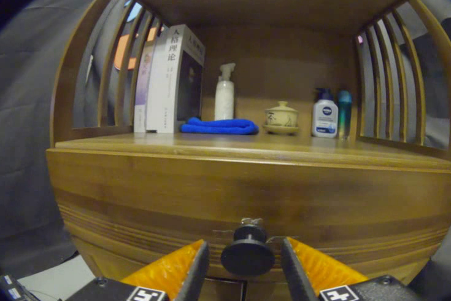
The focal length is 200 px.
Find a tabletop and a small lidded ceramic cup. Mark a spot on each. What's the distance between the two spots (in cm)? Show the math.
Tabletop: pixel (240, 148), depth ≈ 16.1 cm
Small lidded ceramic cup: pixel (281, 117), depth ≈ 39.7 cm
Offset in the image plane ≈ 12.4 cm
Depth offset = 39.7 - 16.1 = 23.6 cm
Distance = √(offset in the image plane² + depth offset²) = √(12.4² + 23.6²) = 26.7 cm
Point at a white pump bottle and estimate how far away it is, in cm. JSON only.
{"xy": [224, 92], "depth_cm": 42.2}
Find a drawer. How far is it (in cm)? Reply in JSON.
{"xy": [253, 204], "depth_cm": 15.3}
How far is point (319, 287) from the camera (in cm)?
7.4
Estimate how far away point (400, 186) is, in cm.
13.9
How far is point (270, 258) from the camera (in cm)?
10.8
